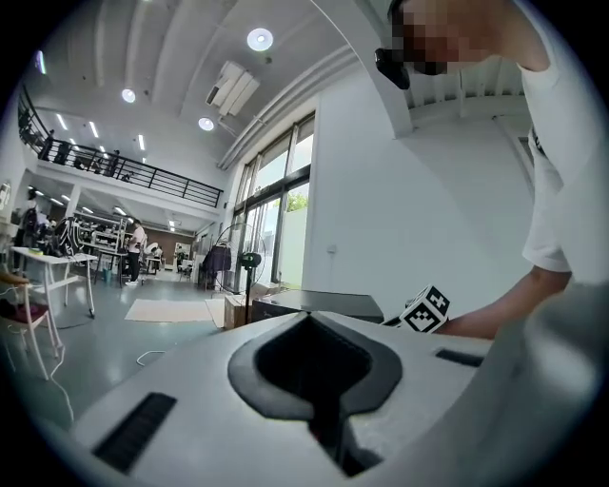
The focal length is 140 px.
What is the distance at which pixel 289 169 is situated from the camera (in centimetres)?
283.5

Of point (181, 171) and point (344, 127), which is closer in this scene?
point (344, 127)

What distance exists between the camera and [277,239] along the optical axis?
8.569 feet

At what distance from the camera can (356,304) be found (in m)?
0.668

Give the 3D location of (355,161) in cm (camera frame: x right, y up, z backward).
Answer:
(56.4, 92.3, -148.1)

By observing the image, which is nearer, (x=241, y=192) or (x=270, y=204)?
(x=270, y=204)

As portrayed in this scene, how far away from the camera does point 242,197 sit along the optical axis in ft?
14.734

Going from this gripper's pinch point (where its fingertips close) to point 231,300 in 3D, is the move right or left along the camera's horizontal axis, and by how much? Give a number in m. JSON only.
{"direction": "left", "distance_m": 0.983}

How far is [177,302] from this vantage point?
2.204 m

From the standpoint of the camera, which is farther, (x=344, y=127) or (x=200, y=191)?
(x=200, y=191)

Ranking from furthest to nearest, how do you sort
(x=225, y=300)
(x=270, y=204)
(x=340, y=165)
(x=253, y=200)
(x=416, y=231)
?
(x=253, y=200) → (x=270, y=204) → (x=225, y=300) → (x=340, y=165) → (x=416, y=231)

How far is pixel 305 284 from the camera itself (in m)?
1.642

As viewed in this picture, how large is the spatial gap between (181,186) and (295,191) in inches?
186.32

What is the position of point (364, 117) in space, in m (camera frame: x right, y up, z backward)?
(0.771, 1.632, -1.464)

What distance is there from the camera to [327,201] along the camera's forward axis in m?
1.650

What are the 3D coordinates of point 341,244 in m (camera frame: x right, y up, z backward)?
(0.356, -0.035, -1.441)

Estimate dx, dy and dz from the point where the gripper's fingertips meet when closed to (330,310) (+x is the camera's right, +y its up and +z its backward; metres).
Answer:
(0.096, -0.240, -0.461)

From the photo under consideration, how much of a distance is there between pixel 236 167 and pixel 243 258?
488.1 centimetres

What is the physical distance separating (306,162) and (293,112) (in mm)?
1698

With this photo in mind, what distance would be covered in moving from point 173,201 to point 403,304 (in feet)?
21.044

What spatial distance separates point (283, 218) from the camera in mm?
2682

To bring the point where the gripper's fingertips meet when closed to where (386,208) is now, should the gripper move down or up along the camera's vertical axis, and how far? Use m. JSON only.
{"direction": "up", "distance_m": 0.350}

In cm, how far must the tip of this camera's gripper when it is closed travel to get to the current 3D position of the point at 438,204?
135.6

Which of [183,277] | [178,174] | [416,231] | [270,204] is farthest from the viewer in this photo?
[183,277]

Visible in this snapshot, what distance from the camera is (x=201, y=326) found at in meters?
1.595

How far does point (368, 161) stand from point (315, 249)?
1154 millimetres

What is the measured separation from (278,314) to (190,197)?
5.979 meters
